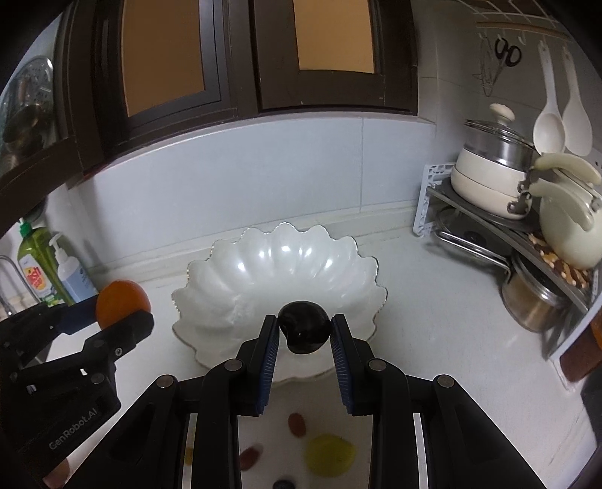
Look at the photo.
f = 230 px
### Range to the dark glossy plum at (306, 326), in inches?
4.4 in.

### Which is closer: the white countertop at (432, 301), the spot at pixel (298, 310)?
The spot at pixel (298, 310).

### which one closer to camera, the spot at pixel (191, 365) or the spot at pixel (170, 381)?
The spot at pixel (170, 381).

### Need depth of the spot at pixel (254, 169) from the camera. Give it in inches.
14.4 in.

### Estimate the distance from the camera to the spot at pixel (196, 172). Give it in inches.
13.4 in.

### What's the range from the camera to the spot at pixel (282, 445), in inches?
7.4 in.

